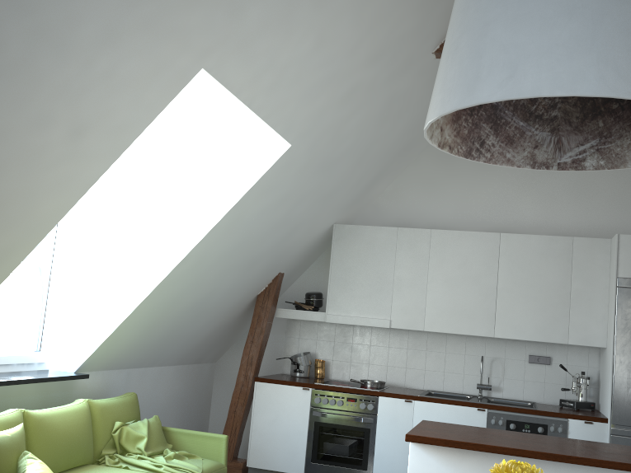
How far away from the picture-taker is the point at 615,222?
6.56 meters

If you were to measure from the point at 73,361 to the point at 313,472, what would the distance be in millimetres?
2331

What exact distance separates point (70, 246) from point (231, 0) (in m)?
2.61

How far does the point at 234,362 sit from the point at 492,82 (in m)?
6.07

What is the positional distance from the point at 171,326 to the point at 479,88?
4.47 m

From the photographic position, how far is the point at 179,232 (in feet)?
16.2

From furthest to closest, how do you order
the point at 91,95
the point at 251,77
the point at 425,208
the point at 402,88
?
the point at 425,208 → the point at 402,88 → the point at 251,77 → the point at 91,95

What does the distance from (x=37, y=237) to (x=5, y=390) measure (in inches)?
52.6

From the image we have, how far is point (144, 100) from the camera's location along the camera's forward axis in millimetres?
3320

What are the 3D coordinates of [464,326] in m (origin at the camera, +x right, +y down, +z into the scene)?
(1.29, 0.78, 6.33)

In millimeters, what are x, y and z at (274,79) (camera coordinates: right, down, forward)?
(-227, -865, 4019)

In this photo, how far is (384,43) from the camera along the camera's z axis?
4689mm

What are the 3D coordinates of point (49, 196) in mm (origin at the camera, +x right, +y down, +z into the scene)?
(-1216, -183, 3336)

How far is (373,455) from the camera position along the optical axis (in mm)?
6106

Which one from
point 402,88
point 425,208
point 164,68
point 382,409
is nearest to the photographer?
point 164,68

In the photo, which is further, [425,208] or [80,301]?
[425,208]

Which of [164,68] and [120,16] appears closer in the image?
[120,16]

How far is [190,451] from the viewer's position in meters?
5.16

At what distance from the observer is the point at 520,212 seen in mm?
6789

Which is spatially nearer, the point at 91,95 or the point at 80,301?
the point at 91,95

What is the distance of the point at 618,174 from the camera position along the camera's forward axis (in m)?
6.61

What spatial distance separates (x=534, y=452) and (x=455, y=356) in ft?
10.4

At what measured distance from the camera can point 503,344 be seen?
667 cm
